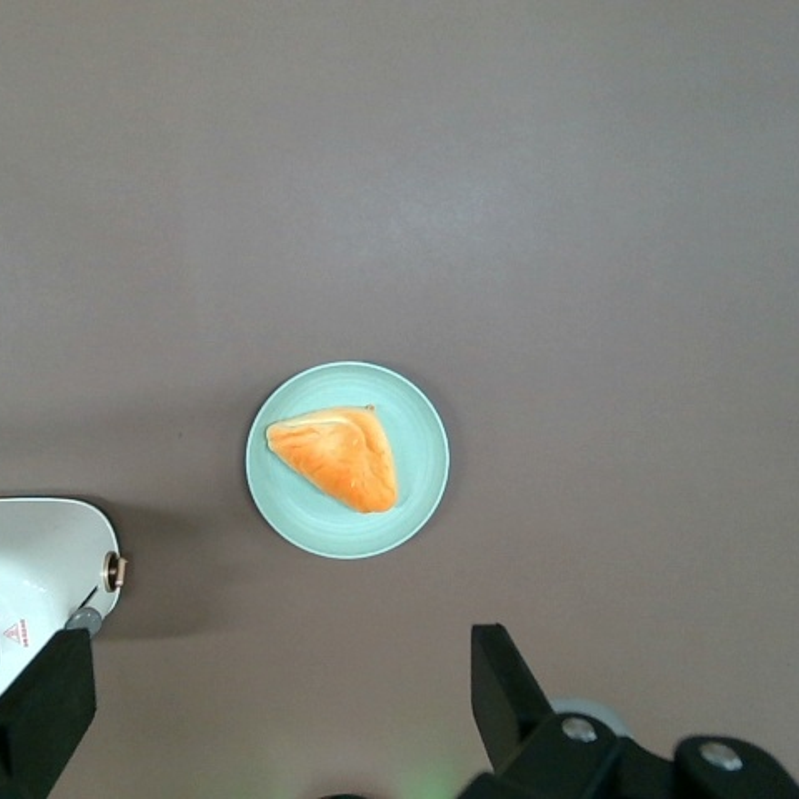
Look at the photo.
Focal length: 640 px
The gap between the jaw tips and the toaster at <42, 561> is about 45 centimetres.
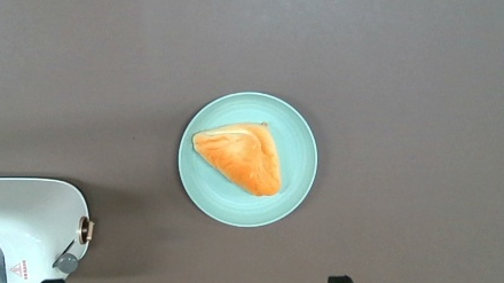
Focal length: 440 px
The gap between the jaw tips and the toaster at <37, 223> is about 44 centimetres.
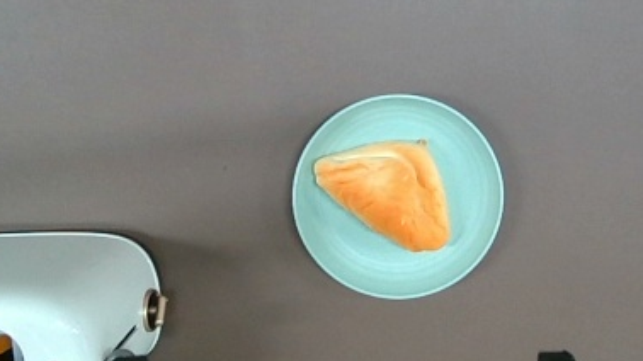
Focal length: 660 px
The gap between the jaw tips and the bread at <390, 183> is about 44 centimetres.
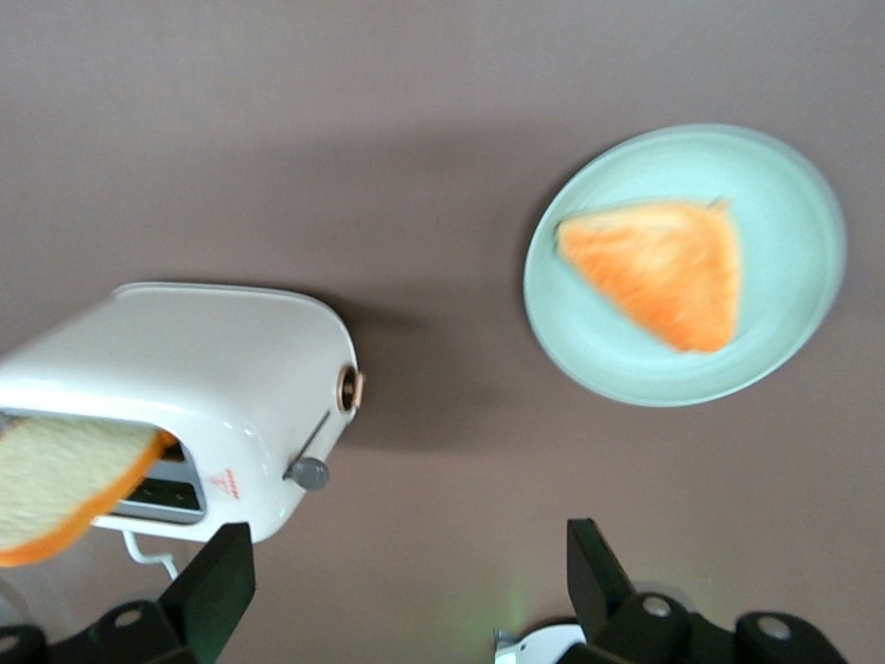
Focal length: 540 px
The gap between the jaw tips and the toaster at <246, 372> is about 22 centimetres.
